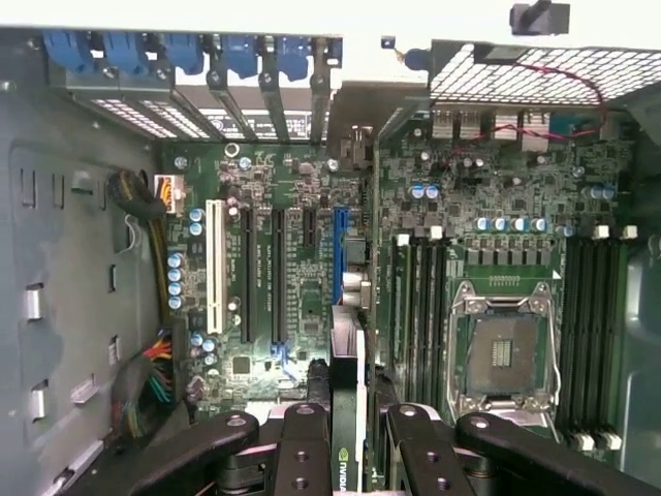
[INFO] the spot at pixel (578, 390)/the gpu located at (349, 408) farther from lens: The spot at pixel (578, 390).
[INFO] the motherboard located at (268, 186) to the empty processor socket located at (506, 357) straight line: 205 mm.
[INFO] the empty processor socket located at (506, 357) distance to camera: 287 mm.
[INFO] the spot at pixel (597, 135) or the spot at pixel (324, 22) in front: The spot at pixel (324, 22).
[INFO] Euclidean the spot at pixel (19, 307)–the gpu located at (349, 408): 123 mm.
